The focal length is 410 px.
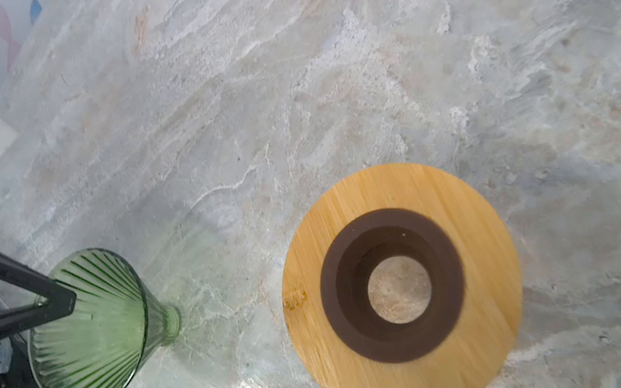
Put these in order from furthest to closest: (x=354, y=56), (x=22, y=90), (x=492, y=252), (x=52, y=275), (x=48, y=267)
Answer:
(x=22, y=90), (x=48, y=267), (x=354, y=56), (x=52, y=275), (x=492, y=252)

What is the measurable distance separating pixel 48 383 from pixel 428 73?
12.78 inches

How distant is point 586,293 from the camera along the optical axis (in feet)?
0.734

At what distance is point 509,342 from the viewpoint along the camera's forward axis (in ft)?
0.479

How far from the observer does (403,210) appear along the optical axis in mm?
176

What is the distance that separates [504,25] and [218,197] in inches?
9.66

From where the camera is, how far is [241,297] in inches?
12.20

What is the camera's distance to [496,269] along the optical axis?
0.155 meters

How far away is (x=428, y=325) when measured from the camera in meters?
0.159

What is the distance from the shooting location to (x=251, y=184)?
13.26 inches

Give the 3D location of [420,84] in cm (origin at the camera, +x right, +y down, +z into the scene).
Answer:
(7.9, -7.4, 30.2)

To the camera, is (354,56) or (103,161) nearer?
(354,56)

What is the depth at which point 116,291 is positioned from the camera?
0.938 ft

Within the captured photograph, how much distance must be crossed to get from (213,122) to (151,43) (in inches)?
5.27

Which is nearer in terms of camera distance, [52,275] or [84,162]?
[52,275]

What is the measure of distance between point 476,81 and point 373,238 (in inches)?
6.38

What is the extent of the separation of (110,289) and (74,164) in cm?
20.7

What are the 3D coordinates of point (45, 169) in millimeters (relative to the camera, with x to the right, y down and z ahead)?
(-291, -24, 453)

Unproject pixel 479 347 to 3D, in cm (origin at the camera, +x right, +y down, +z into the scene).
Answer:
(6.3, 5.4, 14.9)

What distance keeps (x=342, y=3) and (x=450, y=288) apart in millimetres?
267

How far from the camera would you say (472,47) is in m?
0.293

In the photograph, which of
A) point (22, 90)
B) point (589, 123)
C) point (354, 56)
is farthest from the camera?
point (22, 90)

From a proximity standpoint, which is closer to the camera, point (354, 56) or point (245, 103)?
point (354, 56)
